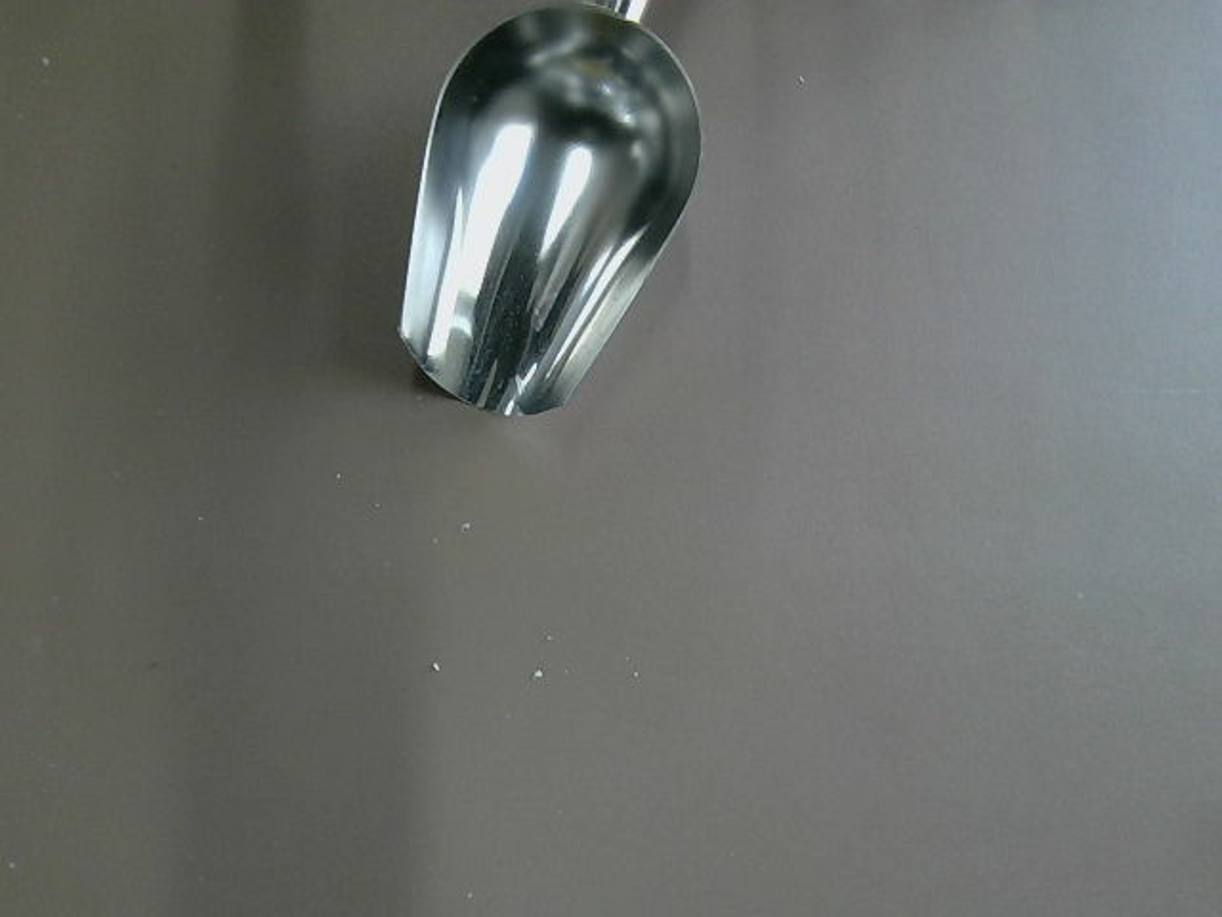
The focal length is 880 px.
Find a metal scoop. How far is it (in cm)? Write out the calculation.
Pixel: (543, 209)
Edge pixels: (421, 178), (674, 227)
Apparent span = sqrt((674 - 421)**2 + (227 - 178)**2) = 258 px
Actual span ~ 9.3 cm
Depth = focal length * actual span / apparent span = 880 * 9.3 / 258 = 31.7 cm
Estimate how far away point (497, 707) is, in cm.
34.1
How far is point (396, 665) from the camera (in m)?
0.340
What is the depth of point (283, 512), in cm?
34.1
